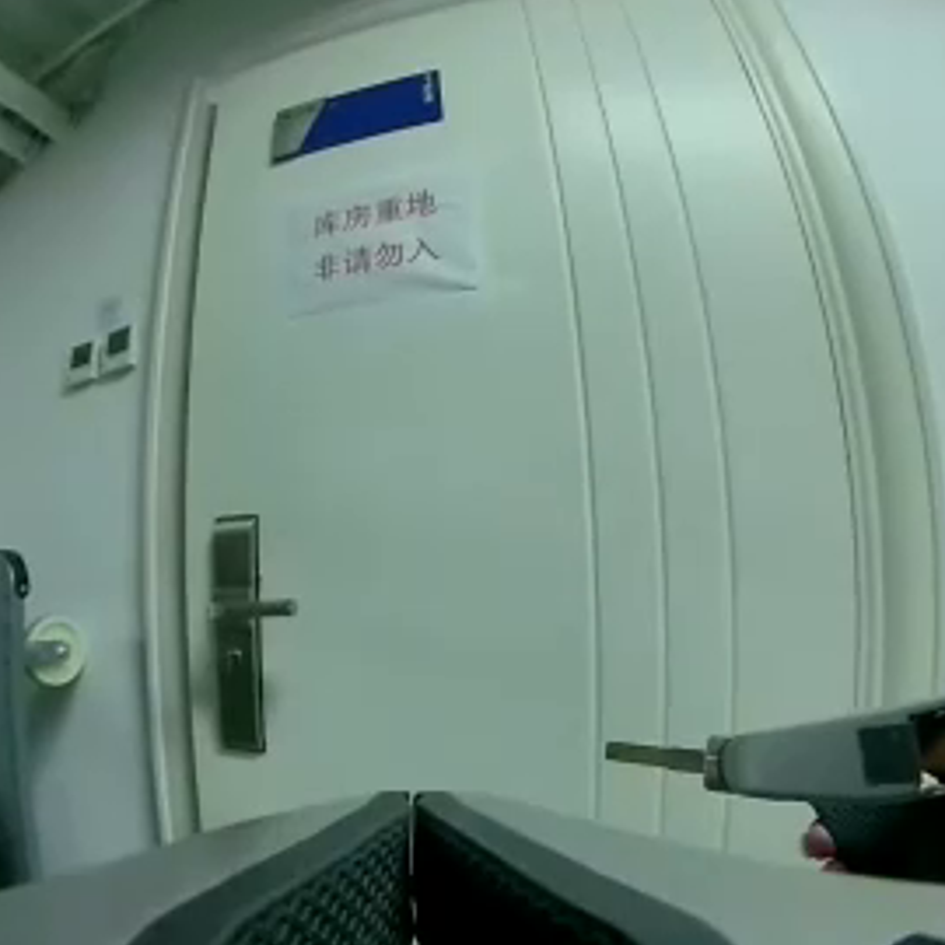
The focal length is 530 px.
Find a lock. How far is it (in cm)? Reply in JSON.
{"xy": [239, 635], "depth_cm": 70.6}
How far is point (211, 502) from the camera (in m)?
0.75
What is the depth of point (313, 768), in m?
0.67
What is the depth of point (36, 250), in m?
1.04
